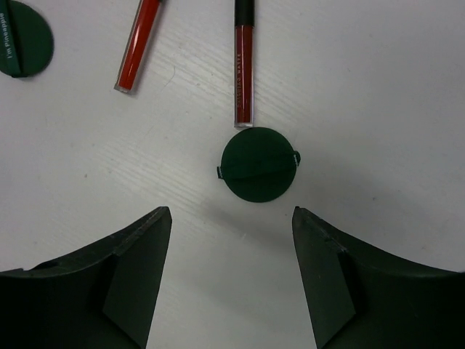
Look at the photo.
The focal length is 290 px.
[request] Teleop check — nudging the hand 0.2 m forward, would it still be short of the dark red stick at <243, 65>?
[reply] No.
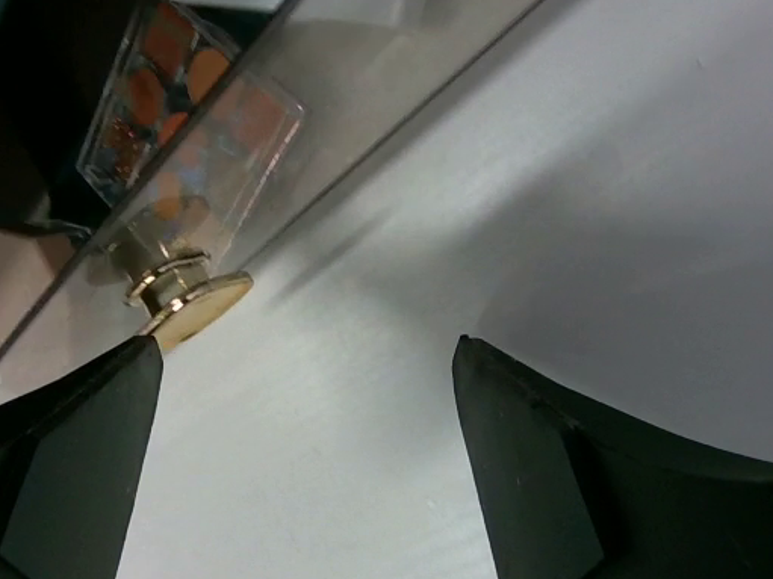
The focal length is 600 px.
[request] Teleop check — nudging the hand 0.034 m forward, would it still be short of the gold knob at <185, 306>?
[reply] No.
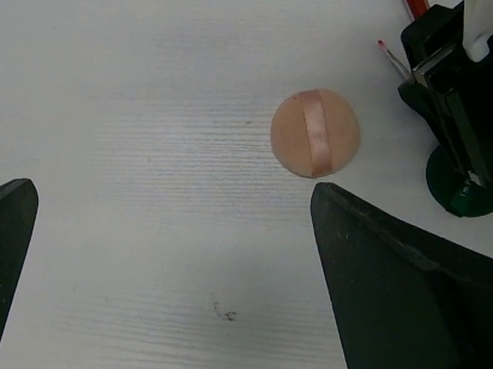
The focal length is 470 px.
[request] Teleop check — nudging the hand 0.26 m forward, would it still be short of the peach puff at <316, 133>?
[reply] No.
